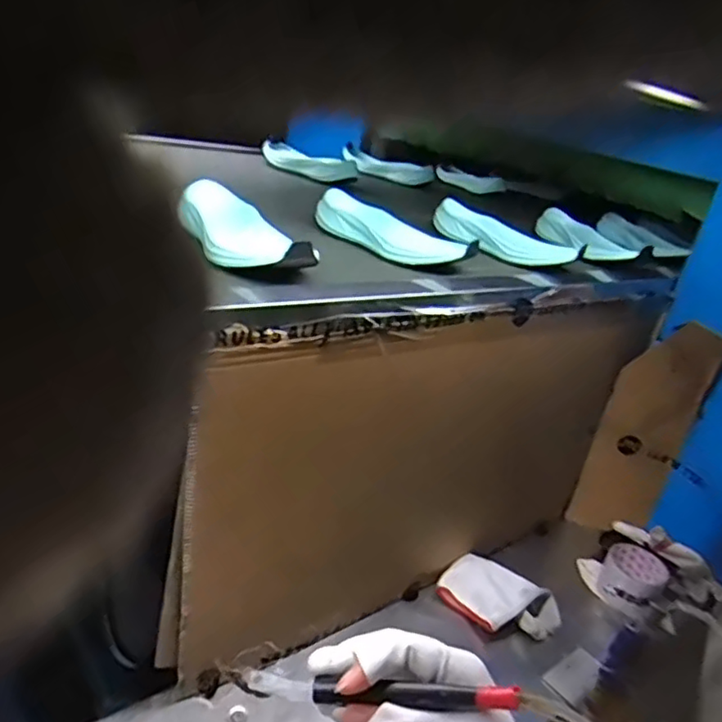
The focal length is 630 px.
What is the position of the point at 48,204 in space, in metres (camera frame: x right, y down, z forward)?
(-0.337, -0.169, 0.684)

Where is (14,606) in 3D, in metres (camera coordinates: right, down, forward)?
(-0.377, 0.266, 0.688)

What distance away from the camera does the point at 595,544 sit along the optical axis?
985 millimetres

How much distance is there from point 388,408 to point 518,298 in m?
0.21

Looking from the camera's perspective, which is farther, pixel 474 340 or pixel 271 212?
pixel 271 212

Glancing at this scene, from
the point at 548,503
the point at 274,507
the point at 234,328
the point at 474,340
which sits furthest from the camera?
the point at 548,503

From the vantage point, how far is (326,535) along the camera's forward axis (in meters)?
0.69

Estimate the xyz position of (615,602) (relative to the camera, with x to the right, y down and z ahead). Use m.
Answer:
(0.345, 0.327, 0.858)

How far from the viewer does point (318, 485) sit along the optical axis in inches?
26.30

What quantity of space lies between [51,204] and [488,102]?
75.5cm

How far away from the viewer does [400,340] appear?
603 millimetres

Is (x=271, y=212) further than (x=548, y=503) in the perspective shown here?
No

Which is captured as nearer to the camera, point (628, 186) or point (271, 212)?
point (271, 212)

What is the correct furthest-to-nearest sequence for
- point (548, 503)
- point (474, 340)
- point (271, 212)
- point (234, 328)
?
point (548, 503)
point (271, 212)
point (474, 340)
point (234, 328)

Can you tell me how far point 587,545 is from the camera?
3.214 ft

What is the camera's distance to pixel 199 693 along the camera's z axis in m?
0.63

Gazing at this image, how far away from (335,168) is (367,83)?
15.38 inches

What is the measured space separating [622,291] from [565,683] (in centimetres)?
50.0

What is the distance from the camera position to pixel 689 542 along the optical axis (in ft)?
3.34

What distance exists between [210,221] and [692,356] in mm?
710

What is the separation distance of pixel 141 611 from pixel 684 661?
70.0 centimetres

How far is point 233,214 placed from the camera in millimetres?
637

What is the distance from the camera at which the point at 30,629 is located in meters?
0.69
